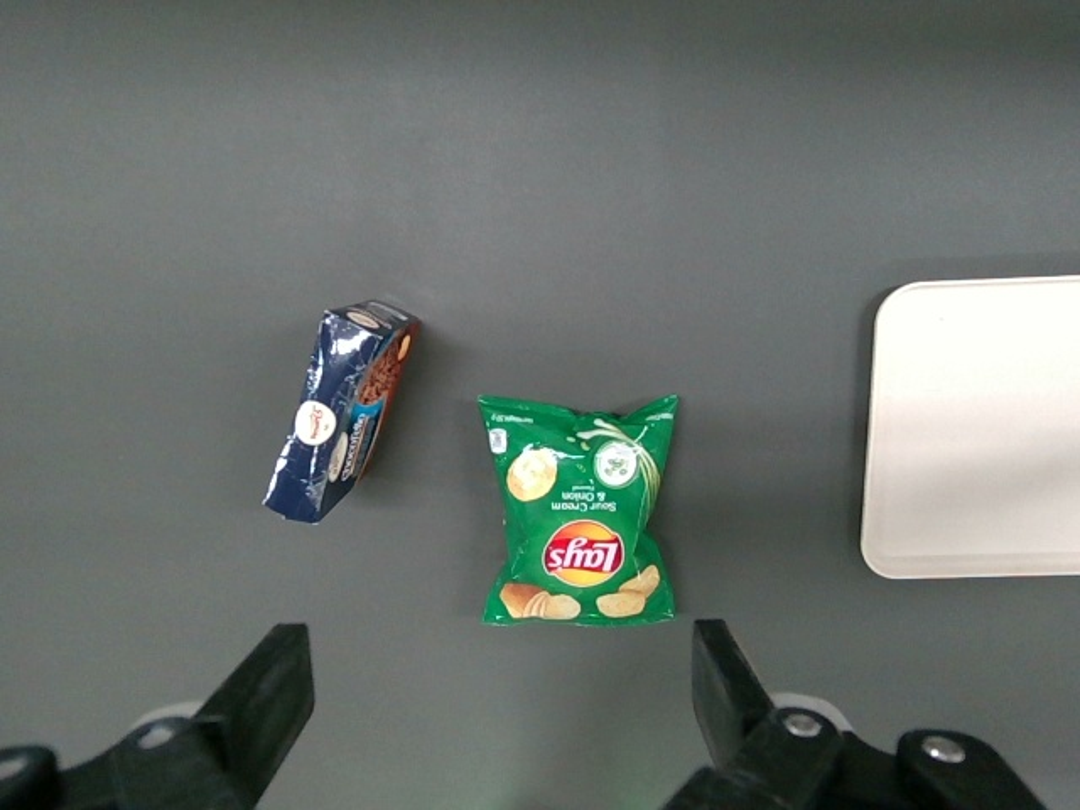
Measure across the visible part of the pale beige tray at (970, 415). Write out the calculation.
True span ≈ 26.1 cm
Opposite edges: (970, 280), (970, 576)
Span in pixels = 576 - 280 = 296 px
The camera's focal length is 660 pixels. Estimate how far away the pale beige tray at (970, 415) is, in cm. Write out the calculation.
Distance from the camera = focal length × true span / span in pixels = 660 × 26.1 / 296 = 58.2 cm
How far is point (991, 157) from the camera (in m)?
0.514
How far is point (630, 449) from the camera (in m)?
0.513
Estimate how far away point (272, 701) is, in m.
0.119
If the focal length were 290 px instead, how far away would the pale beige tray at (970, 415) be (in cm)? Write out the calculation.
Distance from the camera = focal length × true span / span in pixels = 290 × 26.1 / 296 = 25.6 cm
